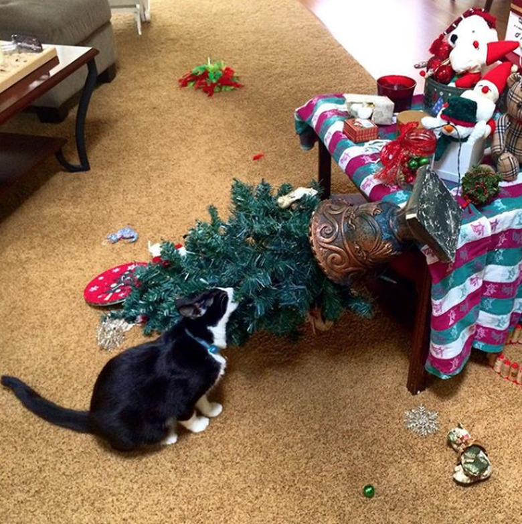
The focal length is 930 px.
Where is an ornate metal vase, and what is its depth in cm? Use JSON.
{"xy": [383, 228], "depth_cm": 205.9}
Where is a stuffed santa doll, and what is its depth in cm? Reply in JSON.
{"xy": [490, 93], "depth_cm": 223.4}
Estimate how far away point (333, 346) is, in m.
2.501
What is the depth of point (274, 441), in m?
2.267
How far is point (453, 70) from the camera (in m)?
2.380
